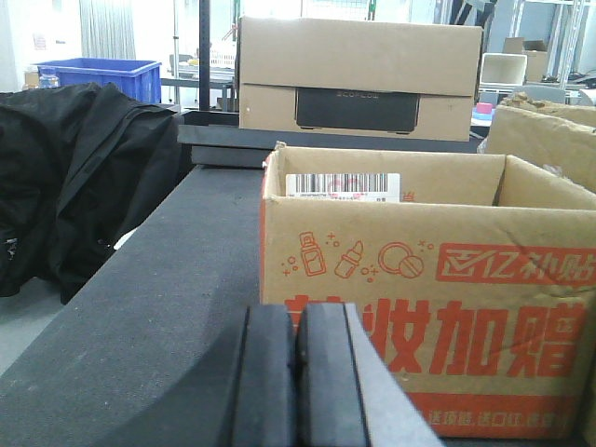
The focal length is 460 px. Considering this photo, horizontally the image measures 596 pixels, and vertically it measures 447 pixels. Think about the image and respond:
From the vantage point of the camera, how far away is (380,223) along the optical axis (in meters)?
0.267

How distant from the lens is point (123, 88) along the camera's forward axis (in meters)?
1.492

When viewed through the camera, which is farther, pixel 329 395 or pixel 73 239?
pixel 73 239

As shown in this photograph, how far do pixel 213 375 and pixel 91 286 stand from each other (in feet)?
1.561

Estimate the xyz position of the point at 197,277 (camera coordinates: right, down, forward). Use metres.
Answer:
(-0.102, 0.083, 0.524)

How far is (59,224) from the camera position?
1081mm

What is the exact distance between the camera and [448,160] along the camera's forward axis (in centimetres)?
41.4

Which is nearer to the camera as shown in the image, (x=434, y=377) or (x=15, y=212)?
(x=434, y=377)

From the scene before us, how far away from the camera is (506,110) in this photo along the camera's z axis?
0.449 metres

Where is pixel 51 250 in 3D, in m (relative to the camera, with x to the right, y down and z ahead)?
(-0.579, 0.113, 1.136)

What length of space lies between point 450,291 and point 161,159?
920mm

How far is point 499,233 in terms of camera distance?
0.264 m

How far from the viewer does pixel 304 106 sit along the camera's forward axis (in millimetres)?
922

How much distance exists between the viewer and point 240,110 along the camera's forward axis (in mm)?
914

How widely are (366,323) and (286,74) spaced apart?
0.700 m

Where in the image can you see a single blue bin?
[98,75]

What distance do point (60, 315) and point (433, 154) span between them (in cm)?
38.7

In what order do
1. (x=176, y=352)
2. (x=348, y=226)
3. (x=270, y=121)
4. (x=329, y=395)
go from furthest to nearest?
1. (x=270, y=121)
2. (x=176, y=352)
3. (x=348, y=226)
4. (x=329, y=395)
